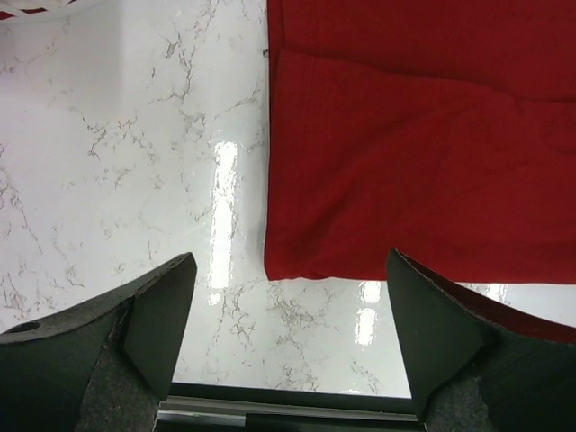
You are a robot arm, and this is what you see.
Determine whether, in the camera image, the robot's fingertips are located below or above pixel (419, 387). Above.
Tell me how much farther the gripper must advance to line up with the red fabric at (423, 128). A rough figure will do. 0.14 m.
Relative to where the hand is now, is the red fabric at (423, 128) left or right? Right.
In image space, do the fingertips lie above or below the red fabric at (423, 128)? Below.
